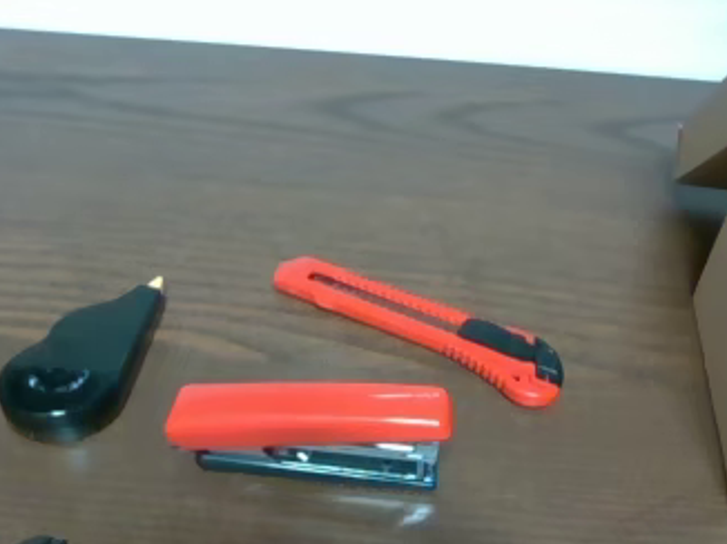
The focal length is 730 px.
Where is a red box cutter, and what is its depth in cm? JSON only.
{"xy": [505, 355], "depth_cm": 31.9}
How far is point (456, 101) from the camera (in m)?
0.53
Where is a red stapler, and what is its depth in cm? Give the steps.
Pixel: (302, 429)
Edges: (168, 416), (442, 439)
Size in pixels = √((442 − 168)² + (439 − 416)²) = 275 px
Real size ≈ 9.9 cm
Distance from the camera = focal length × real size / size in pixels = 730 × 9.9 / 275 = 26.3 cm
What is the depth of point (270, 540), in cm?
25.8
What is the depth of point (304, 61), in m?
0.57
